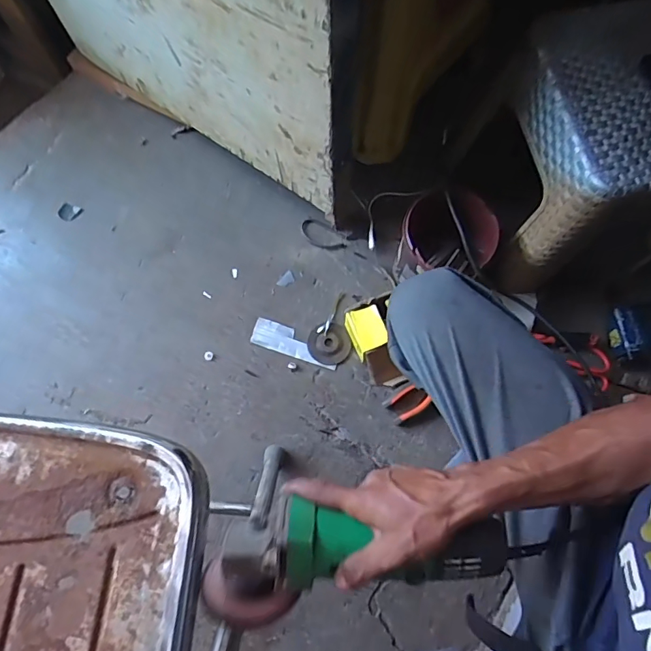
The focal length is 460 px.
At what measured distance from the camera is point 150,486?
33.4 centimetres

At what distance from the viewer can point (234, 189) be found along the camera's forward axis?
0.847 m

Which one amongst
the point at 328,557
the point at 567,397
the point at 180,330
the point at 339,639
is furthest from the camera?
the point at 180,330

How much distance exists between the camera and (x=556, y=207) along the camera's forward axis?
621 millimetres

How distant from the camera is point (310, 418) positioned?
2.452 ft

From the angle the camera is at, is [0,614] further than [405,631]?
No

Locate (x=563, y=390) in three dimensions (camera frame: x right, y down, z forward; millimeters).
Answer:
(259, 71, 498)

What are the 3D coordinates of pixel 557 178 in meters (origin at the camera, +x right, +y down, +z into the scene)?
(0.307, -0.194, 0.616)

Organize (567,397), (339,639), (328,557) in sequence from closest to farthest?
(328,557)
(567,397)
(339,639)

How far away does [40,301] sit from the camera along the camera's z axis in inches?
31.39

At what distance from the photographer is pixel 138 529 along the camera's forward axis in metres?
0.323

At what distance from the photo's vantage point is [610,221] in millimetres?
609

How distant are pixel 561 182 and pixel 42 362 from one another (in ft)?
2.733

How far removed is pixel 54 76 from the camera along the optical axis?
1.012m

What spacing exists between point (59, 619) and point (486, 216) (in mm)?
701

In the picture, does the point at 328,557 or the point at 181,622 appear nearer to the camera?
the point at 181,622

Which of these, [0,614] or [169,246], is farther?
[169,246]

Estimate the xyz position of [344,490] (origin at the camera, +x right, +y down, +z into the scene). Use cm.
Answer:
(1.7, 14.9, 41.0)

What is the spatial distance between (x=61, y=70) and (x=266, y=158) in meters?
0.561

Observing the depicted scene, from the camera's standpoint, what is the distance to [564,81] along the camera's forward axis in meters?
0.600

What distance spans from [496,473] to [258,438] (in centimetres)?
43.4

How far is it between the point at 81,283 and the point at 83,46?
42.7 centimetres

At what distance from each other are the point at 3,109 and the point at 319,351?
0.947m
